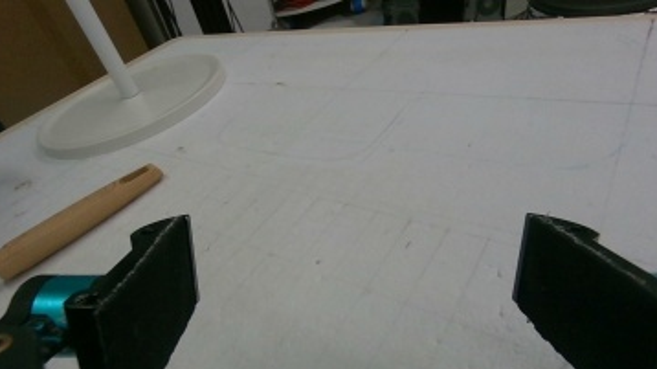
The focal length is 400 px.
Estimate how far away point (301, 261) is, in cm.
20.1
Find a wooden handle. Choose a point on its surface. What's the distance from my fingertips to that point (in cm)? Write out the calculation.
Where the fingertips would meet: pixel (344, 243), depth ≈ 11.2 cm
Wooden handle: pixel (46, 237), depth ≈ 25.5 cm
Forward = object depth − fingertip depth = 25.5 − 11.2 = 14.3 cm
Right of the fingertips ≈ -18.1 cm
Down from the fingertips ≈ 0.5 cm
Distance = √(forward² + right² + down²) = √(14.3² + (-18.1)² + 0.5²) = 23.1 cm
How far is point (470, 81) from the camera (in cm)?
29.5
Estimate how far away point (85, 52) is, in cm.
165.7
